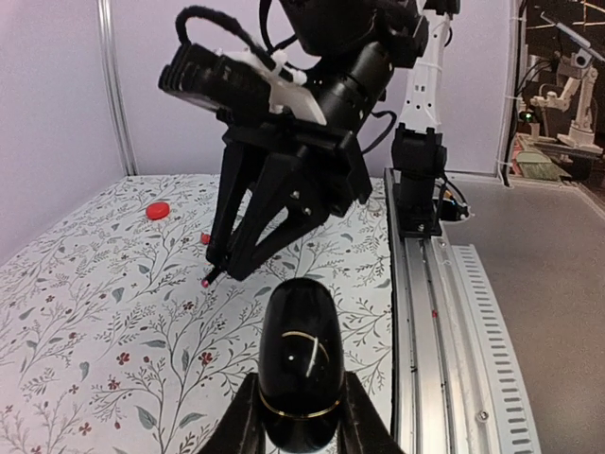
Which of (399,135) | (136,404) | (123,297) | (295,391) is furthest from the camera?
(399,135)

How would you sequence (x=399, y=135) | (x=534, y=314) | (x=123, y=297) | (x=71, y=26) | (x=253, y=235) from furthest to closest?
1. (x=71, y=26)
2. (x=399, y=135)
3. (x=123, y=297)
4. (x=534, y=314)
5. (x=253, y=235)

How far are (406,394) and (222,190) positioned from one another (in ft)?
0.76

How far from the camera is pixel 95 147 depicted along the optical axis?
2.415 ft

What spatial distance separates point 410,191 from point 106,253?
52.4cm

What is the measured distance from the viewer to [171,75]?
0.426 feet

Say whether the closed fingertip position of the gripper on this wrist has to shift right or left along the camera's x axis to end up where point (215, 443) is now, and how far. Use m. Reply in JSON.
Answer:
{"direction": "left", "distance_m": 0.018}

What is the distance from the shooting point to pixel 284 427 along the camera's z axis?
6.6 cm

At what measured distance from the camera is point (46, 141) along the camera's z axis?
57.4 centimetres

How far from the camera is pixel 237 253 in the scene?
19.1cm

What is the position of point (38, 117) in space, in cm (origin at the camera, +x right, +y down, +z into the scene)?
(-59.4, -23.8, 53.8)

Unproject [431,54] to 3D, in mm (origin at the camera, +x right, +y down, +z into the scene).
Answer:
(195, -248, 405)

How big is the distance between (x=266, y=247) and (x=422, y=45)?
0.21 metres

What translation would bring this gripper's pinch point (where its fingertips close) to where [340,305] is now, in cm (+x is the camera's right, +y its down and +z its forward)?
(4.7, 4.3, 26.7)

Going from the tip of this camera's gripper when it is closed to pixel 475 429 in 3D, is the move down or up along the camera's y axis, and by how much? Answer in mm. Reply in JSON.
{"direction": "down", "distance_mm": 122}

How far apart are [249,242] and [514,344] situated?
11.75 inches

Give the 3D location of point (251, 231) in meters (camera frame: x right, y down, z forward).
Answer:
(-0.028, 0.005, 0.188)

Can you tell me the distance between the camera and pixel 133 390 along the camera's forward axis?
25.8 centimetres

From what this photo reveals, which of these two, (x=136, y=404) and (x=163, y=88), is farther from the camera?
(x=136, y=404)

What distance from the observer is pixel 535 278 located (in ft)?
1.19

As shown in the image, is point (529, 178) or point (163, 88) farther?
point (529, 178)

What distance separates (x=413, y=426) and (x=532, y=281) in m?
0.28

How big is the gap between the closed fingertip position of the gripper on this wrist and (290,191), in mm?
118

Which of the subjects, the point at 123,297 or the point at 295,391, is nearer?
the point at 295,391

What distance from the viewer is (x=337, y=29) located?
183 mm

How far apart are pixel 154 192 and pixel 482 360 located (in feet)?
2.33

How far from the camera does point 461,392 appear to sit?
239 millimetres
